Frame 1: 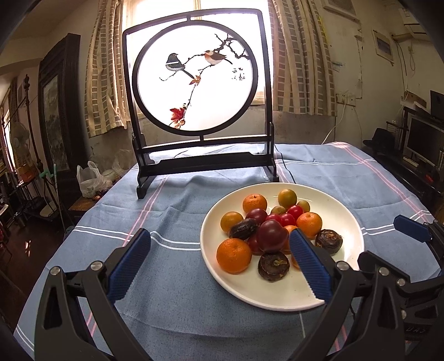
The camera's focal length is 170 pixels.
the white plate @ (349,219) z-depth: 9 inches
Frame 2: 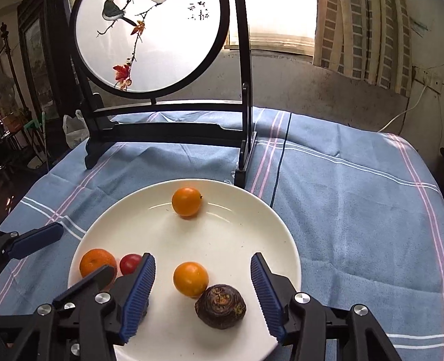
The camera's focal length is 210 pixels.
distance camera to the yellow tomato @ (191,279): 7 inches
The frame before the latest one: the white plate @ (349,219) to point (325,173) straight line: 9 inches
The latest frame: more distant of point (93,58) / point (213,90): point (213,90)
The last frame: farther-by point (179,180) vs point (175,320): 5 inches
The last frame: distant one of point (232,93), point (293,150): point (232,93)
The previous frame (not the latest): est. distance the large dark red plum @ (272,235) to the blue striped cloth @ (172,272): 6 inches
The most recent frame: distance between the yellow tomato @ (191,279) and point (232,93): 39 inches
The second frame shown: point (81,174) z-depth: 15 inches
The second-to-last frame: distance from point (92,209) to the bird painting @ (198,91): 15 inches
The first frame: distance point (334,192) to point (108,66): 52 inches
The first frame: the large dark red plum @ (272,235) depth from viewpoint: 7 inches
